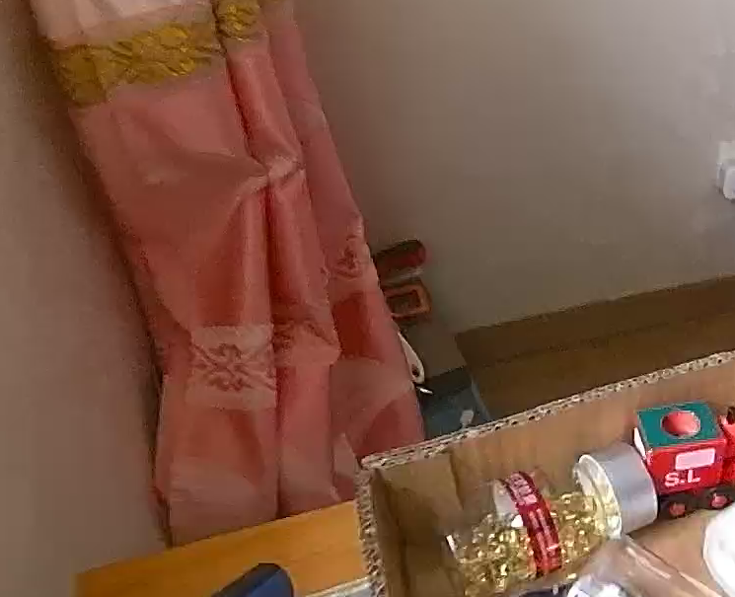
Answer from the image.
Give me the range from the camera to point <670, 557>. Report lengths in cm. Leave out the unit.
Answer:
29.0
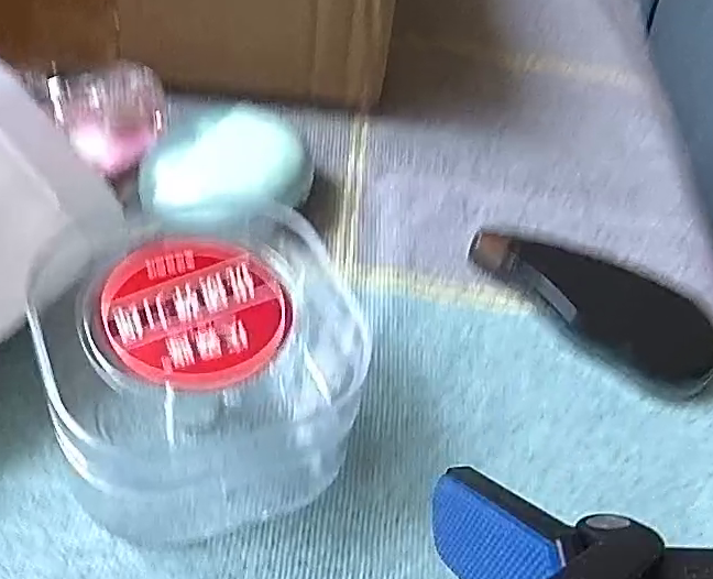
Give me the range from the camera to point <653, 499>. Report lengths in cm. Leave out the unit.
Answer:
21.0
